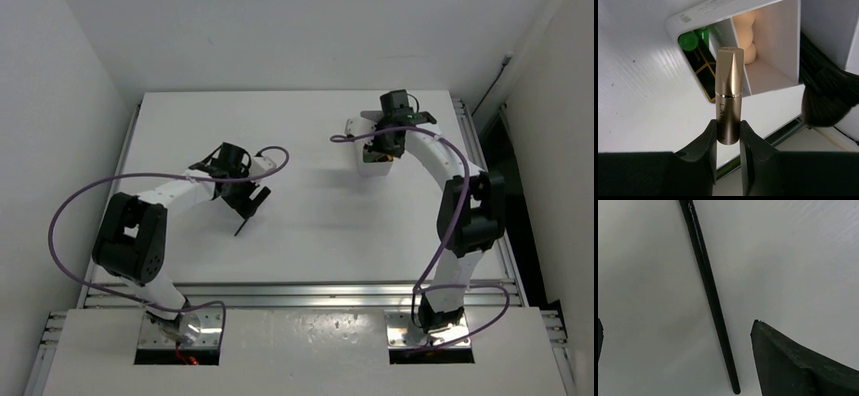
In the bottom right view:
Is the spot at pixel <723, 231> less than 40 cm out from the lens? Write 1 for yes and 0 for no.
1

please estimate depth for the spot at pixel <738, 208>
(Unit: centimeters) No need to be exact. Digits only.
17

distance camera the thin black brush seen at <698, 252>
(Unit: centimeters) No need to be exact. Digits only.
17

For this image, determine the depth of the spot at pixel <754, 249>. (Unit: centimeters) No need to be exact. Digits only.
18

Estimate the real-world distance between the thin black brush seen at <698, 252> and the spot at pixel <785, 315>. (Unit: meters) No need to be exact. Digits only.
0.07

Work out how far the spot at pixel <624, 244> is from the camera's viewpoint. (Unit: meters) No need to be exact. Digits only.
0.17

